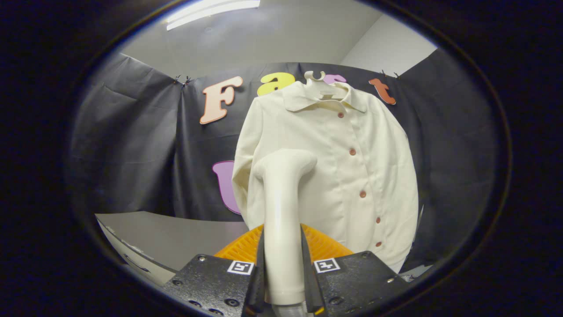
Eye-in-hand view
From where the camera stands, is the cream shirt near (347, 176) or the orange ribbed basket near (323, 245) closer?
the orange ribbed basket
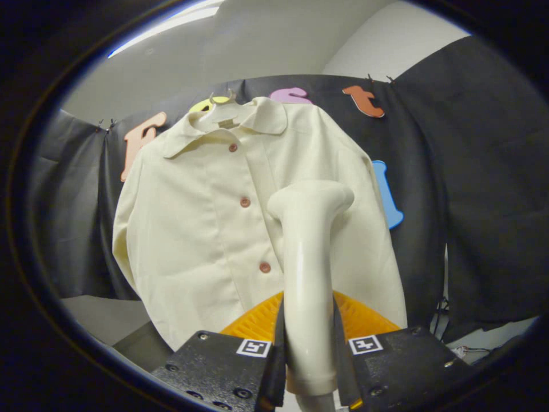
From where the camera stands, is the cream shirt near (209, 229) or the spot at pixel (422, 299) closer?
the cream shirt near (209, 229)
